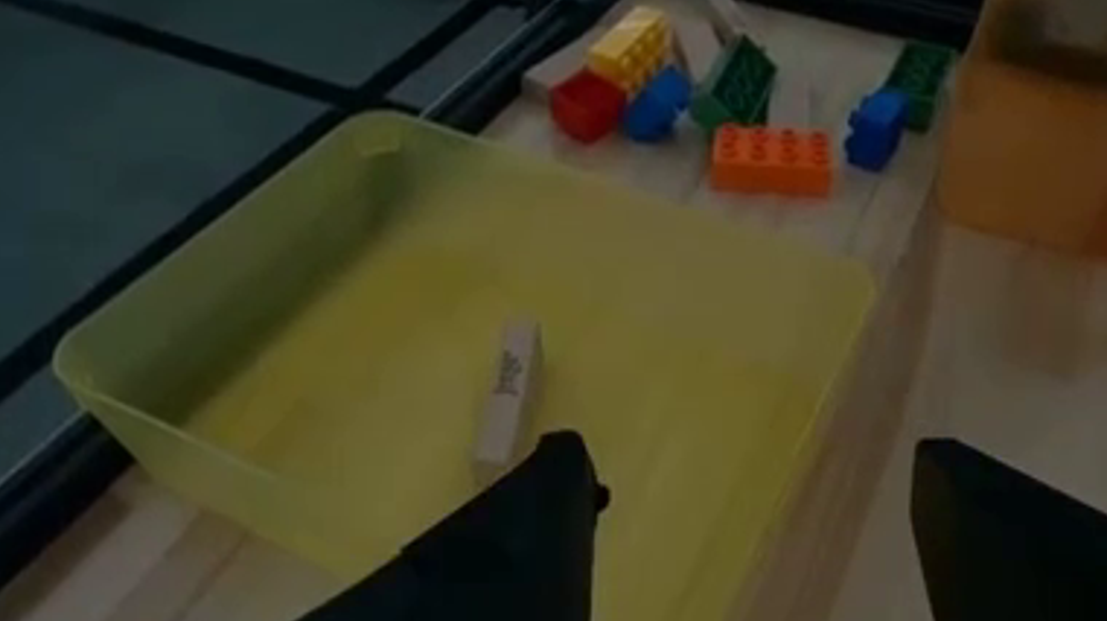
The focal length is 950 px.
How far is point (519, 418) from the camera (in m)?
0.369
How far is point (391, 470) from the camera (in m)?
0.378
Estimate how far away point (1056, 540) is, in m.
0.078
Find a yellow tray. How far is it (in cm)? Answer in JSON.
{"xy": [284, 368], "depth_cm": 41.2}
